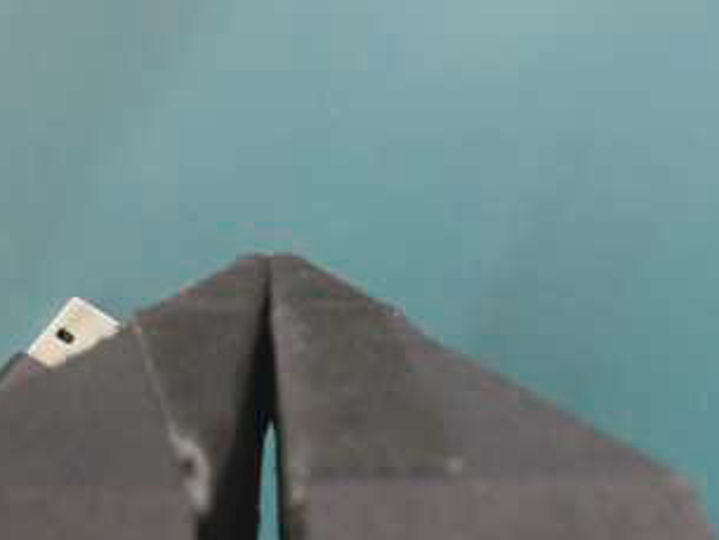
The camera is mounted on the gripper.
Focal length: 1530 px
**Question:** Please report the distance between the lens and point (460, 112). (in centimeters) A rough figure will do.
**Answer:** I'd estimate 25cm.

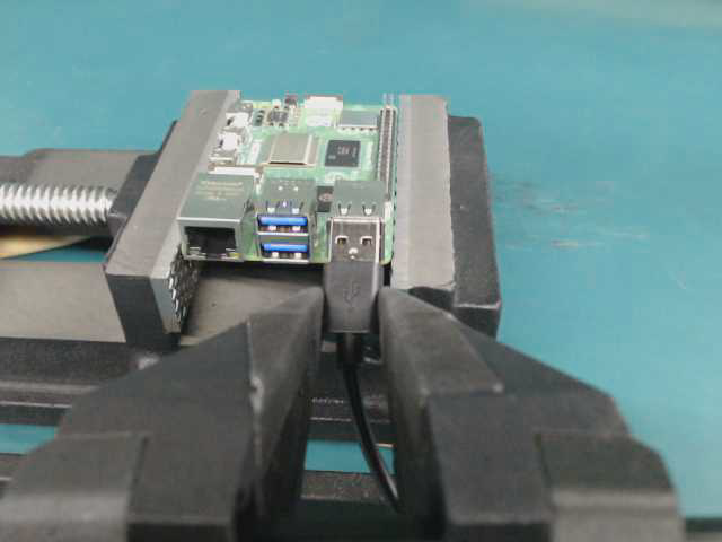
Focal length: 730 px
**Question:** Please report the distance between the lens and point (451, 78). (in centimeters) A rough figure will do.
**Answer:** I'd estimate 40cm.

